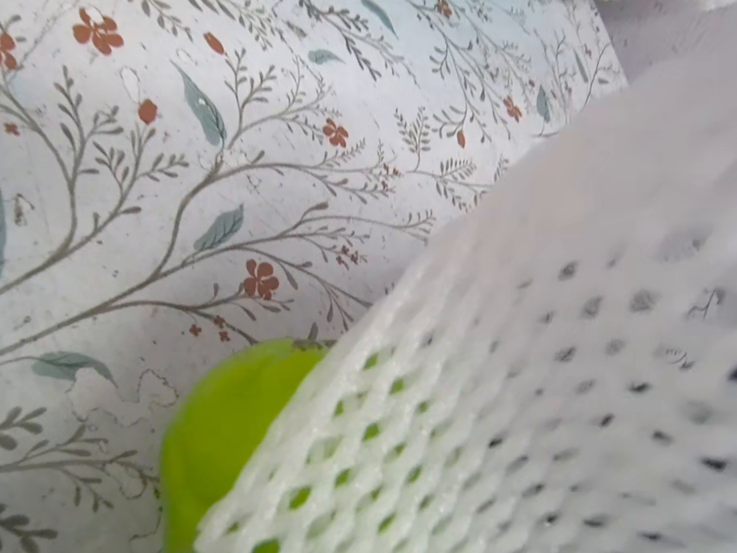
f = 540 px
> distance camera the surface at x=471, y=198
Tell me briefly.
The surface at x=471, y=198 sits 0.31 metres from the camera.
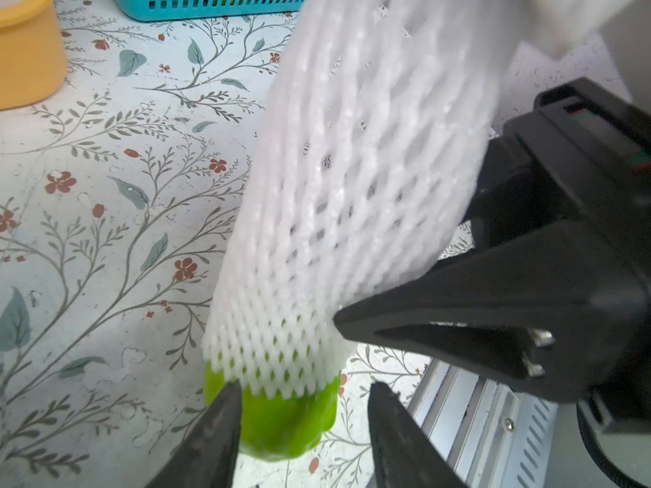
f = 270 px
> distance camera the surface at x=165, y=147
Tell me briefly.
The surface at x=165, y=147 sits 0.21 metres from the camera.
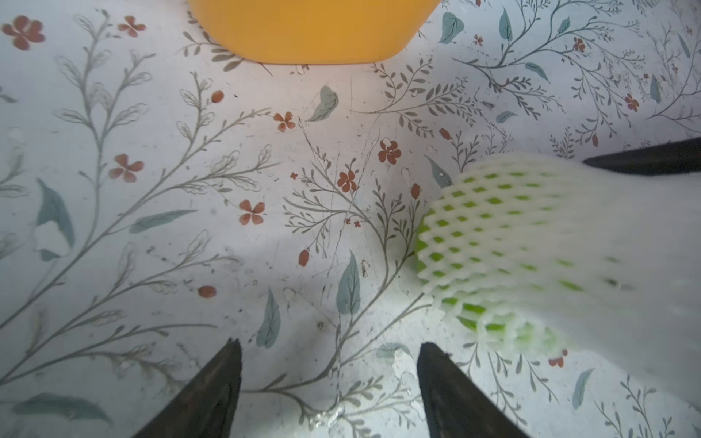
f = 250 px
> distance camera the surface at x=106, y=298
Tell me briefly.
The surface at x=106, y=298 sits 0.11 metres from the camera.
